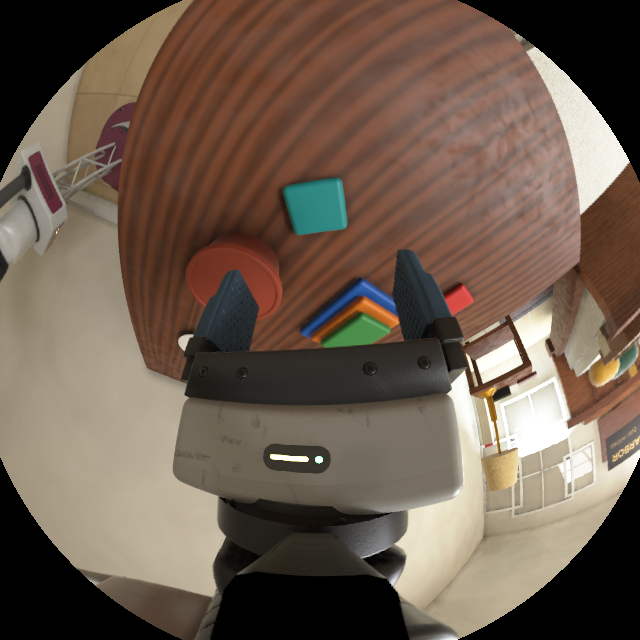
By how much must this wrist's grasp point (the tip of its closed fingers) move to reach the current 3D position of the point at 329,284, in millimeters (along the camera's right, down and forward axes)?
(14, -26, 164)

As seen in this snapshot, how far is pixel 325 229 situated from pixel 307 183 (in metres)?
0.055

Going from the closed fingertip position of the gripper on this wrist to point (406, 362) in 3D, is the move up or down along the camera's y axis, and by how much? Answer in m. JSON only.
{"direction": "down", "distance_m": 0.038}

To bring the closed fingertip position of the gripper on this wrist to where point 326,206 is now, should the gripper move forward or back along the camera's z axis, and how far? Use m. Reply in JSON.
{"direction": "forward", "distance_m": 0.060}

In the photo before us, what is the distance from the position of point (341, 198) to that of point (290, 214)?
0.180ft

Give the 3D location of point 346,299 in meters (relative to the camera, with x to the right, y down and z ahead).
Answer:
(0.038, -0.029, 0.297)

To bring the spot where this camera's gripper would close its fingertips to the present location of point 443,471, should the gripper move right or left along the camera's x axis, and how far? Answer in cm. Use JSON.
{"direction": "right", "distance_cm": 3.3}

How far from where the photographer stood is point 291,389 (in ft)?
0.204

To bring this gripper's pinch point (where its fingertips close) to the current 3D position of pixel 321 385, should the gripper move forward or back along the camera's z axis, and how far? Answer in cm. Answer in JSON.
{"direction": "back", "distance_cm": 6.7}

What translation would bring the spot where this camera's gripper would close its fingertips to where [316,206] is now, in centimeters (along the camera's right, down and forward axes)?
(-0.3, -8.9, 6.0)

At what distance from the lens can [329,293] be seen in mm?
308

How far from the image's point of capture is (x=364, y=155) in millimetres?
153

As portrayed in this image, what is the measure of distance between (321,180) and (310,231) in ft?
0.192

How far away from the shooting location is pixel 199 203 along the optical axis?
0.615 feet

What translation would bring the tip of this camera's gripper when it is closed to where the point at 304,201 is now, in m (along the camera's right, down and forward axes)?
(-0.015, -0.093, 0.055)

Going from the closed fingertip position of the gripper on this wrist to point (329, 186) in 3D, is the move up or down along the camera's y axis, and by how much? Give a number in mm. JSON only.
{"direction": "up", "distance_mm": 102}

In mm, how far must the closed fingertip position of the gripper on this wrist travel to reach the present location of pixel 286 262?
149

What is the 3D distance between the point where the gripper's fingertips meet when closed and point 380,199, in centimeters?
13.6

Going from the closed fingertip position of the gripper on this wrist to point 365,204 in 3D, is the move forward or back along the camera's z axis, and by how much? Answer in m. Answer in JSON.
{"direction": "forward", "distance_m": 0.068}

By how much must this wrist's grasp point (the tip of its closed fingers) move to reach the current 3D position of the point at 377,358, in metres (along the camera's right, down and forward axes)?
(0.019, 0.037, -0.065)
